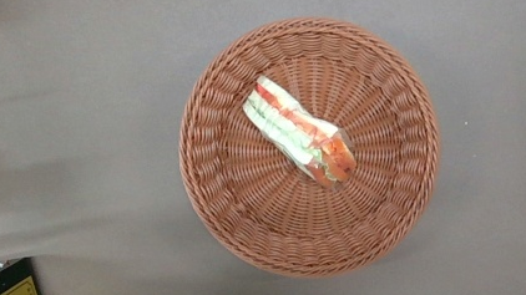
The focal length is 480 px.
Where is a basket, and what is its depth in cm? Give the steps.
Position in the image: (226, 209)
Opposite edges: (180, 147), (439, 147)
Apparent span = 439 - 180 = 259 px
True span ≈ 28.9 cm
Depth = focal length · true span / apparent span = 480 · 28.9 / 259 = 53.6 cm
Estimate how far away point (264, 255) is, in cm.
57.1
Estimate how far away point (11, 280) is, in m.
0.565
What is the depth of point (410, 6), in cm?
56.6
